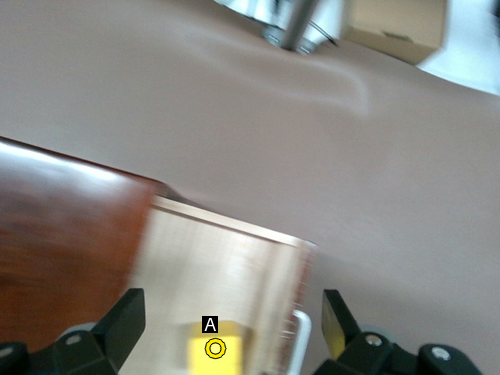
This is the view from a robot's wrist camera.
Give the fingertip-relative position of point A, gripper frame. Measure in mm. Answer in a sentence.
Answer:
Using the gripper's own axes, the move from the fingertips to point A is 29 millimetres left, 116 millimetres down and 142 millimetres forward.
